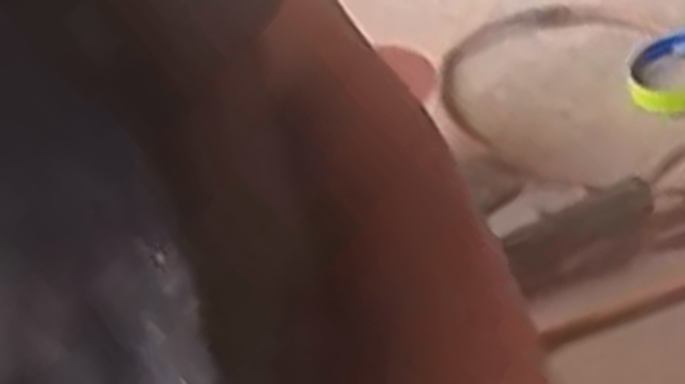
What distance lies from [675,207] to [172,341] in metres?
0.634

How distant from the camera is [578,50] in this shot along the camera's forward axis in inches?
40.67

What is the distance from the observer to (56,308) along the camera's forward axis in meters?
0.246

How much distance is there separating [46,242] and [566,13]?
2.859 ft

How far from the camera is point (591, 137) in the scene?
986 mm

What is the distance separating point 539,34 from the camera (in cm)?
106.3

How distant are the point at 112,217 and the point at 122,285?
16 millimetres

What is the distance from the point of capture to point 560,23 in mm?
1056

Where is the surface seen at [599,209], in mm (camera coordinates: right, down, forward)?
(165, 12, 868)

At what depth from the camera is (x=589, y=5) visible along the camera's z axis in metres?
1.063

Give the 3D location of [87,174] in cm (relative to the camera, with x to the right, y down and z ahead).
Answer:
(-4.3, -0.3, 23.6)

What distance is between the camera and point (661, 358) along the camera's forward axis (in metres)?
0.743

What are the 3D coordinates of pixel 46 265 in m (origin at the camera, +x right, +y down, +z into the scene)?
(-0.050, 0.012, 0.240)

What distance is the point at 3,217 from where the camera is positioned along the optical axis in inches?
9.11

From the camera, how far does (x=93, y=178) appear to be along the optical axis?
0.776 feet
